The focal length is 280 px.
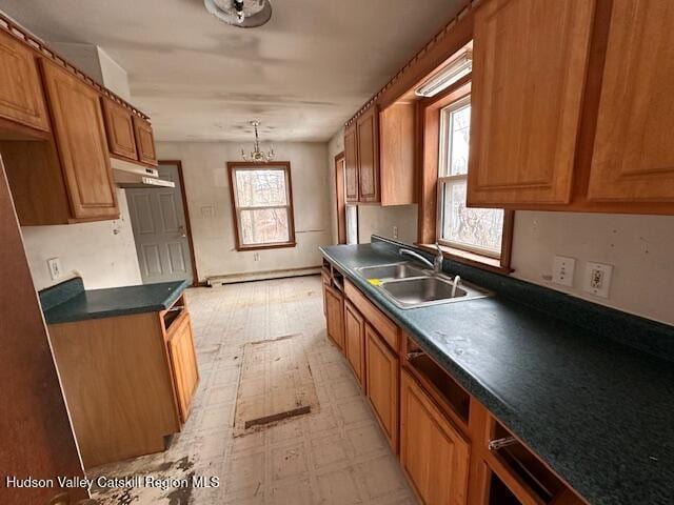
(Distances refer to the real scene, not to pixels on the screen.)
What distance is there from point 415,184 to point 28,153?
2.27 meters

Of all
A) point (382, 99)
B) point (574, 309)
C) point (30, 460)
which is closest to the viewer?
point (30, 460)

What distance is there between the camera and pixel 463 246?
195 cm

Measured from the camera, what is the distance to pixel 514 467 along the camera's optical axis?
2.58 feet

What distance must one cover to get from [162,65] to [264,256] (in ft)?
11.3

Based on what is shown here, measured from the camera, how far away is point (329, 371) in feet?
7.75

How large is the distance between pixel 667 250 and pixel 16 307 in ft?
5.51

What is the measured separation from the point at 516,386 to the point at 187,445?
1.89m

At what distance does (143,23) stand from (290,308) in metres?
3.07

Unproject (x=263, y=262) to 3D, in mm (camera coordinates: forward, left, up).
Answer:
(5203, 1373, -188)

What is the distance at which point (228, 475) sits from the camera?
1.52 m

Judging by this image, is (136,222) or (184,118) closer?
(184,118)

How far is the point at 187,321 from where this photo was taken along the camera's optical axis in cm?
203

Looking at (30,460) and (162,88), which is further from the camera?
(162,88)

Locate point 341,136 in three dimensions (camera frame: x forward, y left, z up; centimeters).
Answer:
(432, -7, 181)

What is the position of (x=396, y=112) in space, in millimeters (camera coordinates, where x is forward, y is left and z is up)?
(2080, -446, 1054)

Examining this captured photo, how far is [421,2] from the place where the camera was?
58.5 inches

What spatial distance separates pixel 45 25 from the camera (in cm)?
158

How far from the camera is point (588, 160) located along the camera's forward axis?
29.1 inches

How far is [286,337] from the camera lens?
302cm

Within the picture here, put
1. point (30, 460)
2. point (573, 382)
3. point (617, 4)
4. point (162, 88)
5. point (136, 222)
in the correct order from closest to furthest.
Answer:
point (30, 460)
point (617, 4)
point (573, 382)
point (162, 88)
point (136, 222)

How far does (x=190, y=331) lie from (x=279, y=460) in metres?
1.08

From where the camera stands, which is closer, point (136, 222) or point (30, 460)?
point (30, 460)
